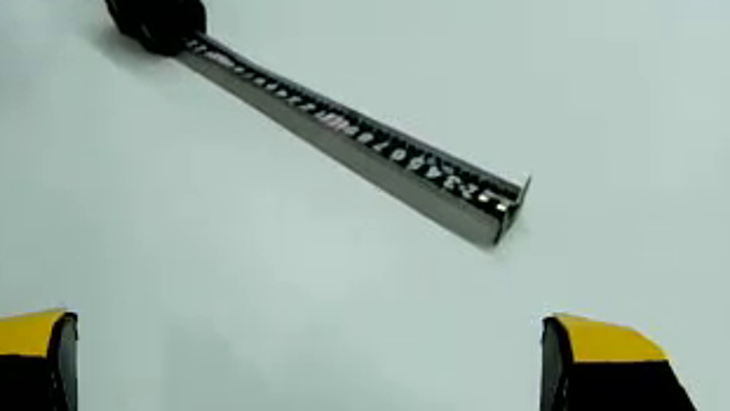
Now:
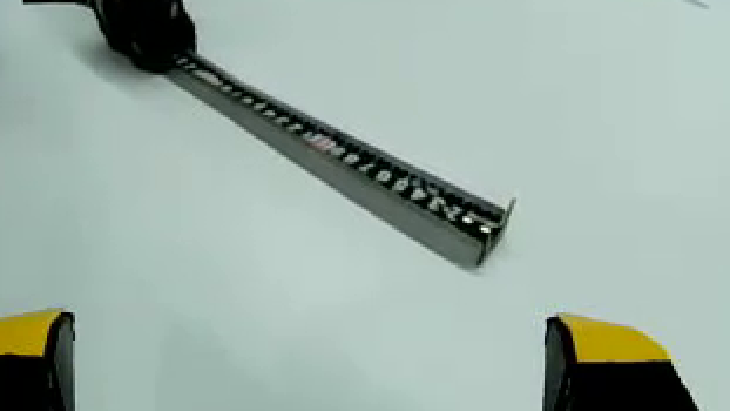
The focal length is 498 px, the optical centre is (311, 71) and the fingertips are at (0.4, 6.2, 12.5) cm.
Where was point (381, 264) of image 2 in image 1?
[393, 247]
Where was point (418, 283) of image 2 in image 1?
[431, 266]
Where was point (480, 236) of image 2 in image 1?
[496, 213]
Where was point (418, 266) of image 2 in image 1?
[432, 247]
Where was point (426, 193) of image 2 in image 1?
[441, 172]
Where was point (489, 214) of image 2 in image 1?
[505, 191]
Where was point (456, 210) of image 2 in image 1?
[472, 188]
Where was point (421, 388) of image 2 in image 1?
[434, 373]
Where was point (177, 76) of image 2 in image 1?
[188, 58]
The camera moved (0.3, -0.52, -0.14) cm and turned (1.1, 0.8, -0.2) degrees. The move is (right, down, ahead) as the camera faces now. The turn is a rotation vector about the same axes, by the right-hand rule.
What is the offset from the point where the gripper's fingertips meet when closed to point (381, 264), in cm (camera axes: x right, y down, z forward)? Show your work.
In image 1: (393, 247)
Lens distortion: small
Corrected for the turn = (393, 247) rotated by (-1.1, -0.8, 0.2) degrees = (386, 258)
Shift in y = 258 − 264 = -6 px, too small to triangulate
Depth by eye ≈ 20.0 cm
Right of the camera ≈ 3.0 cm
Down from the camera ≈ 8.2 cm
Offset = (right, down, depth) − fingertips = (3.0, 8.2, 20.0) − (0.4, 6.2, 12.5) = (2.6, 2.0, 7.5) cm
Is that point where the fingertips would close? no
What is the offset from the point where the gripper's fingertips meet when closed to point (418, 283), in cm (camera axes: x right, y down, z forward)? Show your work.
In image 1: (431, 266)
Lens distortion: too large to triangulate
Depth by eye ≈ 19.1 cm
Right of the camera ≈ 4.5 cm
Down from the camera ≈ 8.8 cm
Offset = (right, down, depth) − fingertips = (4.5, 8.8, 19.1) − (0.4, 6.2, 12.5) = (4.1, 2.6, 6.6) cm
Is that point where the fingertips would close? no
